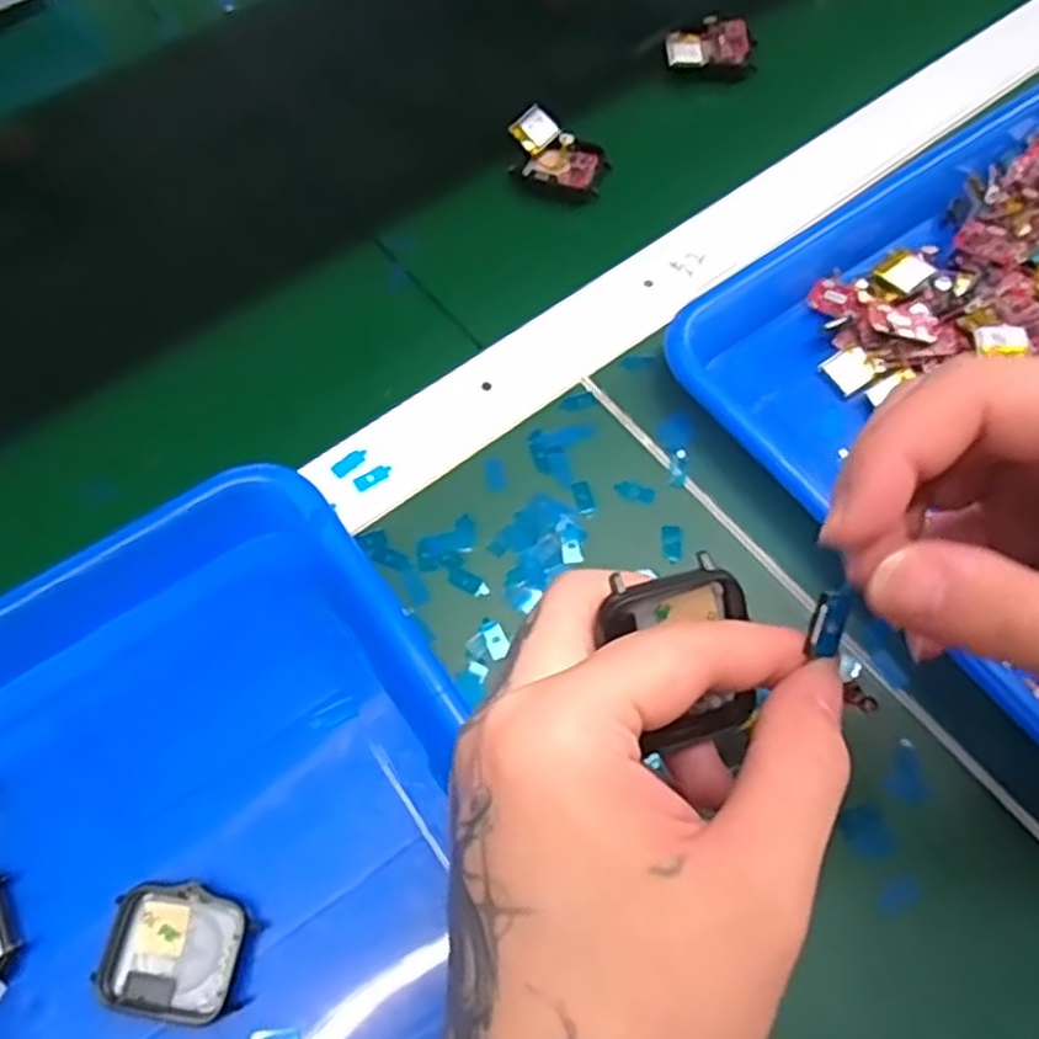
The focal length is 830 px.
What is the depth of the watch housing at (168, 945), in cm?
27.2
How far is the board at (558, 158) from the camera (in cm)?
43.9
